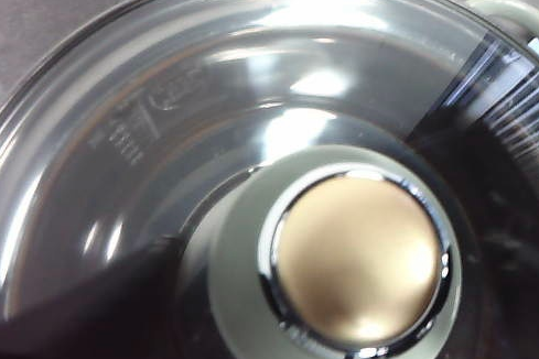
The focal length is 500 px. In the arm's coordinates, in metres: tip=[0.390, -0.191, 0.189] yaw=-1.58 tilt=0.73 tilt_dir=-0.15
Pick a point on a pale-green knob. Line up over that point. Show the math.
Pale-green knob: at (353, 265)
Spot straight below the gripper: (333, 247)
Offset right in the image ≈ 0.001 m
Offset up in the image ≈ -0.009 m
Image right, in the arm's axes = (cos(yaw), sin(yaw)) = (cos(-1.58), sin(-1.58)) = (-0.009, -1.000)
Image up, in the arm's axes = (-sin(yaw), cos(yaw)) = (1.000, -0.009)
Move = offset right × image right + offset up × image up = 0.001 × (-0.009, -1.000) + (-0.009) × (1.000, -0.009) = (-0.009, -0.001) m
Target = tip + move = (0.390, -0.191) + (-0.009, -0.001) = (0.381, -0.192) m
Length of the move = √((-0.009)² + (-0.001)²) = 0.009 m
Lined up already (within 0.02 m)? 0.009 < 0.02, so yes
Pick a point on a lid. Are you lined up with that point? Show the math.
Lid: at (226, 100)
Spot straight below the gripper: (333, 247)
Offset right in the image ≈ -0.036 m
Offset up in the image ≈ 0.066 m
Image right, in the arm's axes = (cos(yaw), sin(yaw)) = (cos(-1.58), sin(-1.58)) = (-0.009, -1.000)
Image up, in the arm's axes = (-sin(yaw), cos(yaw)) = (1.000, -0.009)
Move = offset right × image right + offset up × image up = -0.036 × (-0.009, -1.000) + 0.066 × (1.000, -0.009) = (0.066, 0.035) m
Target = tip + move = (0.390, -0.191) + (0.066, 0.035) = (0.456, -0.156) m
Length of the move = √(0.066² + 0.035²) = 0.075 m
Lined up (within 0.02 m)? 0.075 ≥ 0.02, so no
